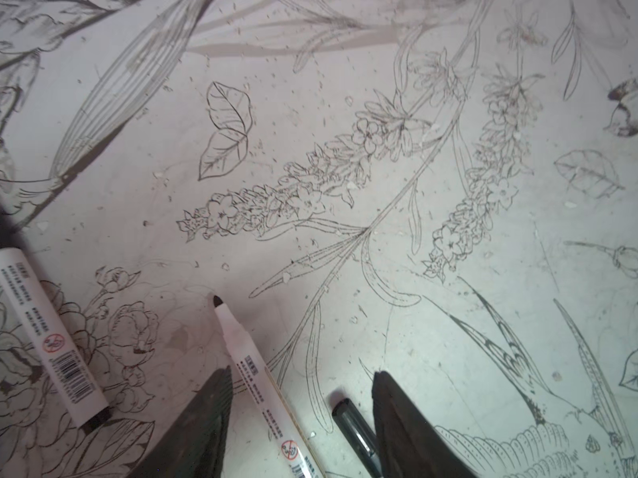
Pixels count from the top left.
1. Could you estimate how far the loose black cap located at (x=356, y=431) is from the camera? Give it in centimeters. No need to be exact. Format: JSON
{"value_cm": 14}
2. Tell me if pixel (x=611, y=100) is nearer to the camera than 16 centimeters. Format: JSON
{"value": false}
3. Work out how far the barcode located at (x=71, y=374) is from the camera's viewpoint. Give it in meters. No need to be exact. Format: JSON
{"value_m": 0.13}
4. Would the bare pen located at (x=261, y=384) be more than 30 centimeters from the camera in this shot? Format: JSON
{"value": false}
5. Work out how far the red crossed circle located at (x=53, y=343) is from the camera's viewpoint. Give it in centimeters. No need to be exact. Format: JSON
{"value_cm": 13}
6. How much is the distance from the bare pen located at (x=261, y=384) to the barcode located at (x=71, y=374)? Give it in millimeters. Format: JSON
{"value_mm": 96}
